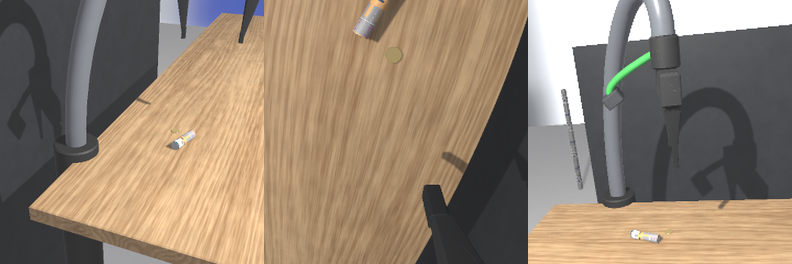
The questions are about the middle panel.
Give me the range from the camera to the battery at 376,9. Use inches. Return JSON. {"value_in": 10.3}
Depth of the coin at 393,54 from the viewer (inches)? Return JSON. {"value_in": 11.9}
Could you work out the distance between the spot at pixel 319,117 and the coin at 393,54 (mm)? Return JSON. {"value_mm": 116}
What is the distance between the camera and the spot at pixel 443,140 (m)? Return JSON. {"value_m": 0.367}
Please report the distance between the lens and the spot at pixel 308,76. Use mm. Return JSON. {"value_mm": 304}
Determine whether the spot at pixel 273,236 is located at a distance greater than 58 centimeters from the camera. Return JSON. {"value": false}
